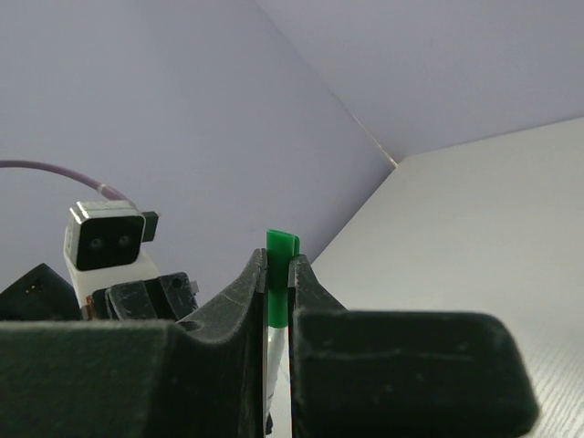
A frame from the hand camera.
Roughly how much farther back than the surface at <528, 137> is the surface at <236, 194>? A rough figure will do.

232 mm

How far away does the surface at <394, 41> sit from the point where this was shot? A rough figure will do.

648 mm

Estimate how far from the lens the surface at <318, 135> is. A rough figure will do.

880 mm

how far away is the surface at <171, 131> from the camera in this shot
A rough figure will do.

757 mm

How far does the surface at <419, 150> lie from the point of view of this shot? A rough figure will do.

842 mm

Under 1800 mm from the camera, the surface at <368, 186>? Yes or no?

yes

